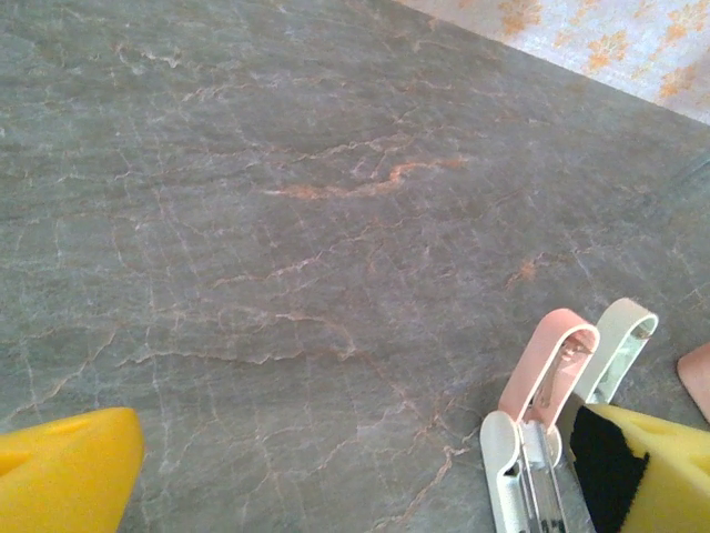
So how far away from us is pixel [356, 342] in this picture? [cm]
22.0 centimeters from the camera.
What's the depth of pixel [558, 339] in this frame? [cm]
Looks like 18.5 centimeters.
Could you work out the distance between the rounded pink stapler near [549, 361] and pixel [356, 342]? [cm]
Around 8.9 centimeters, point to point.
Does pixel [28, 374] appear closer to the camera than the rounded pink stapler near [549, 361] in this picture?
Yes.
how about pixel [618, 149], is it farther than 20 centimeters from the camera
Yes.
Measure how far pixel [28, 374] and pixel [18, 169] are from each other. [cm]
That's roughly 10.1 centimeters.
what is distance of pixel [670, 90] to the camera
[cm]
62.6 centimeters.
